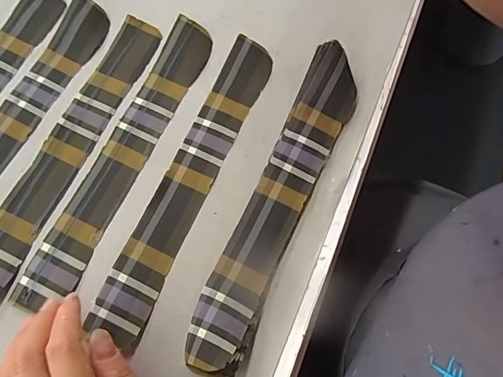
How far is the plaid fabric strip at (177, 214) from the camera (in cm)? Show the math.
Edges: (260, 45), (111, 334)
Physical size ≈ 24.0 cm
Size in pixels = √((260 − 111)² + (334 − 45)²) = 325 px
Focal length ≈ 410 px
Distance from the camera = focal length × physical size ÷ size in pixels = 410 × 24.0 ÷ 325 = 30.3 cm
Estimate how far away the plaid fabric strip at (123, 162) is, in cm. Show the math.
Edges: (200, 27), (30, 311)
Physical size ≈ 24.9 cm
Size in pixels = √((200 − 30)² + (311 − 27)²) = 331 px
Distance from the camera = focal length × physical size ÷ size in pixels = 410 × 24.9 ÷ 331 = 30.8 cm
